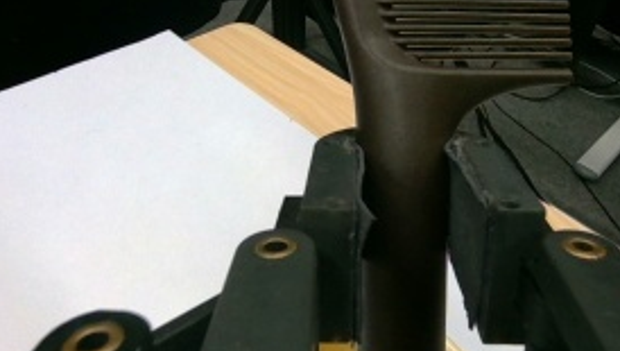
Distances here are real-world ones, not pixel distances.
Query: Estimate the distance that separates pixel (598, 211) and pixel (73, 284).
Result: Roughly 120.9 centimetres.
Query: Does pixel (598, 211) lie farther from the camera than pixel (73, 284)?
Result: Yes.
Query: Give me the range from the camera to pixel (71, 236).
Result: Roughly 35.3 centimetres.
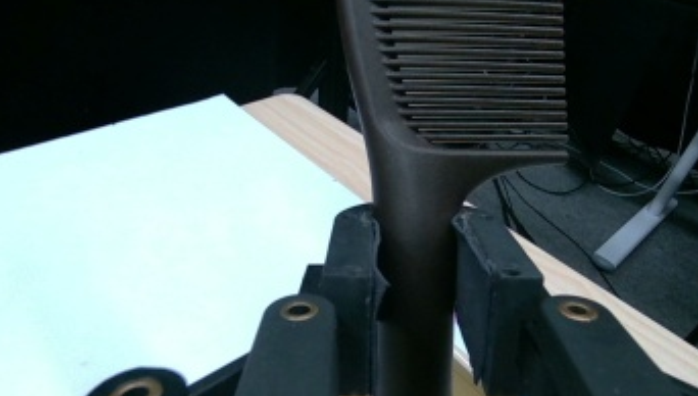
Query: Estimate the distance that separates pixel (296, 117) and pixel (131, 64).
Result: Roughly 55.3 centimetres.
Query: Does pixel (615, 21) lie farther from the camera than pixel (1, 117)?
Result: Yes.
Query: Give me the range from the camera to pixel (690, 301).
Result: Roughly 112.2 centimetres.
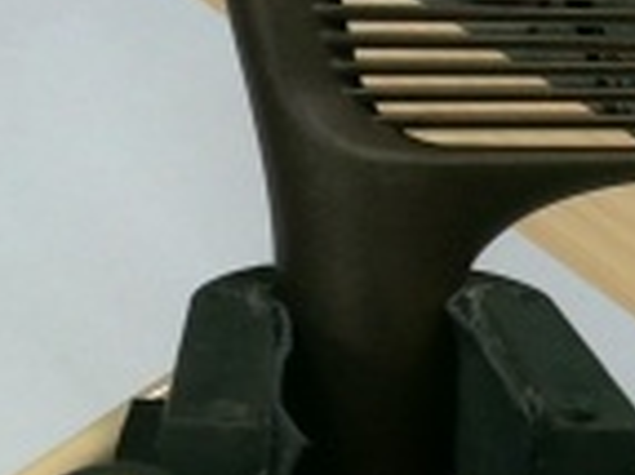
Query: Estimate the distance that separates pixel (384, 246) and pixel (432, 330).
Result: Roughly 1.0 centimetres.
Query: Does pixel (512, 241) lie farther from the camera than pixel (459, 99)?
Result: Yes.
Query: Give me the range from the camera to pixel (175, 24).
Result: Roughly 36.8 centimetres.
